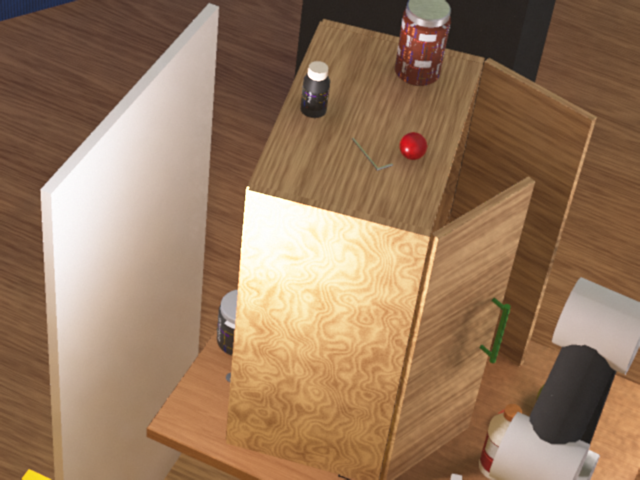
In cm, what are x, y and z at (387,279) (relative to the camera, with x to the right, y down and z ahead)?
(10.3, 6.0, 234.0)

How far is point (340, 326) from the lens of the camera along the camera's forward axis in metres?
2.442

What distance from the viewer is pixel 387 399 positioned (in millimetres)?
2536

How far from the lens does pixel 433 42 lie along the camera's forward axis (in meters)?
2.424

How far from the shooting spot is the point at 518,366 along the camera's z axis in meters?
2.926

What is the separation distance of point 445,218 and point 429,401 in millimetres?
335

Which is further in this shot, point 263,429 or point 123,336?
point 123,336

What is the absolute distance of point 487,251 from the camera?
2.400m

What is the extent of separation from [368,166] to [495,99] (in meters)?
0.346

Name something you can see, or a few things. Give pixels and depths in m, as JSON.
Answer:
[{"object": "jar", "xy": [422, 41], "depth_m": 2.421}]

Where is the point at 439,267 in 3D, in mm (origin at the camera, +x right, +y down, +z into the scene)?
(180, 41, 2316)

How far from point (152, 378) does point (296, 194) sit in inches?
42.12

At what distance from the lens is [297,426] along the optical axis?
2.649m

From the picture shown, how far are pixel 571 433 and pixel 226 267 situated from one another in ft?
6.481

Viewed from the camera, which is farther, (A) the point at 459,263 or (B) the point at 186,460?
(B) the point at 186,460

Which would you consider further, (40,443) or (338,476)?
(40,443)

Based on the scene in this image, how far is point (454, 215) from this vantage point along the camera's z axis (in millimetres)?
2807

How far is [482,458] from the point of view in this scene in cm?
272.9
